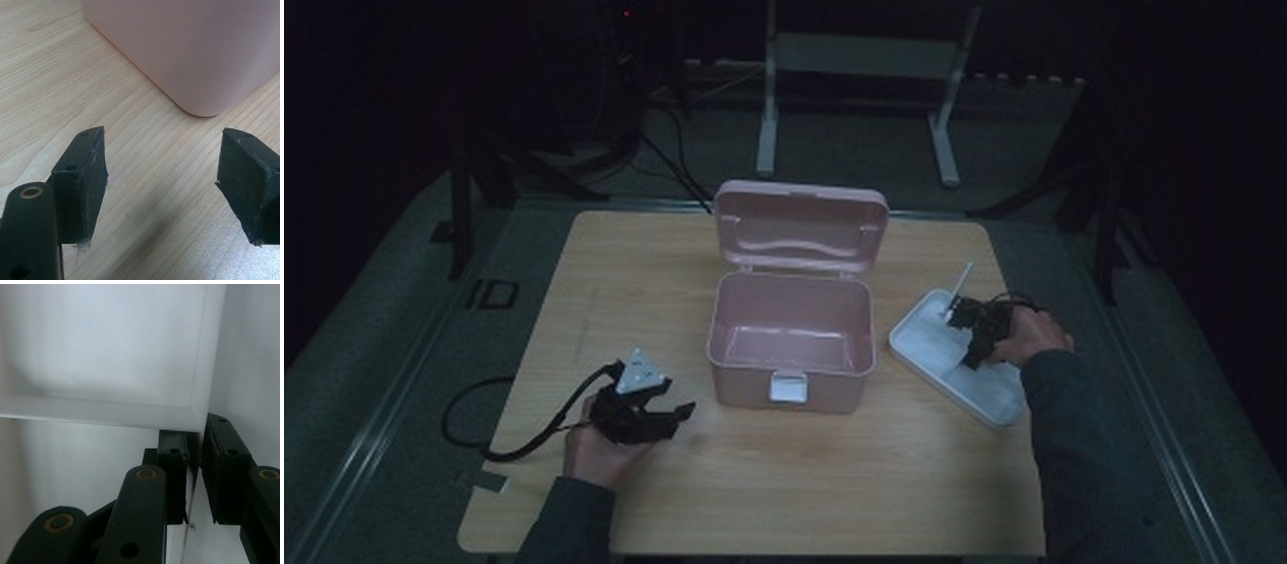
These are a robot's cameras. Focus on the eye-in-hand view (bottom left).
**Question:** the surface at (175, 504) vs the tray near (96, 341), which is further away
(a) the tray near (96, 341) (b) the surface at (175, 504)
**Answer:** a

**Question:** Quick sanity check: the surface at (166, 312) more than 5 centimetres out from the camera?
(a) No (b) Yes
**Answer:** b

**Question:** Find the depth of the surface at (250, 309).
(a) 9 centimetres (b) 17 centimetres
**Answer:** a

